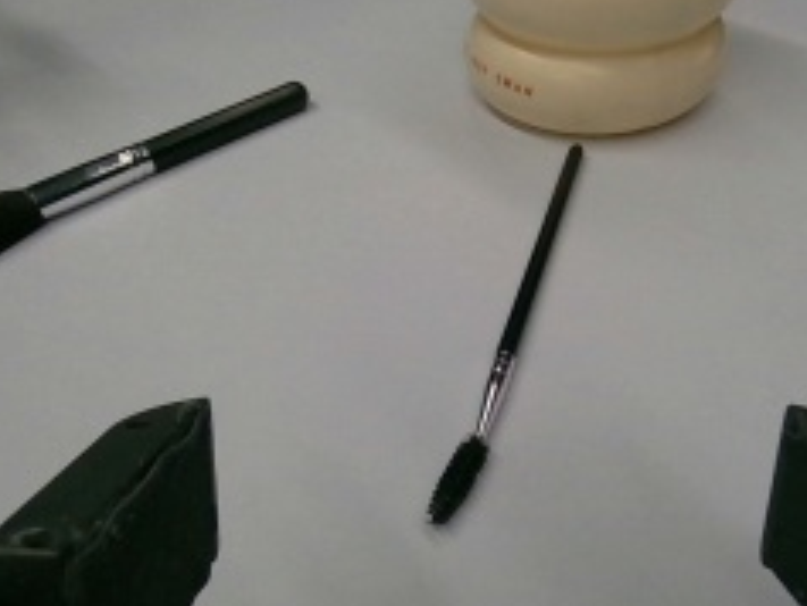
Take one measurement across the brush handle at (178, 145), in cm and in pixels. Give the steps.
Physical span ≈ 11.4 cm
Endpoints: (36, 203), (305, 95)
Span in pixels = sqrt((305 - 36)^2 + (203 - 95)^2) = 290 px
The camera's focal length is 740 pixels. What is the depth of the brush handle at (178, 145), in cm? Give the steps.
Depth = focal length * physical span / span in pixels = 740 * 11.4 / 290 = 29.1 cm
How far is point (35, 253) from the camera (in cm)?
26.0
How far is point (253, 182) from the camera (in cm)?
27.9
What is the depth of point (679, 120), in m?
0.283
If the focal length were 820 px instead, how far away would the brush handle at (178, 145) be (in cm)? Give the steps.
Depth = focal length * physical span / span in pixels = 820 * 11.4 / 290 = 32.2 cm
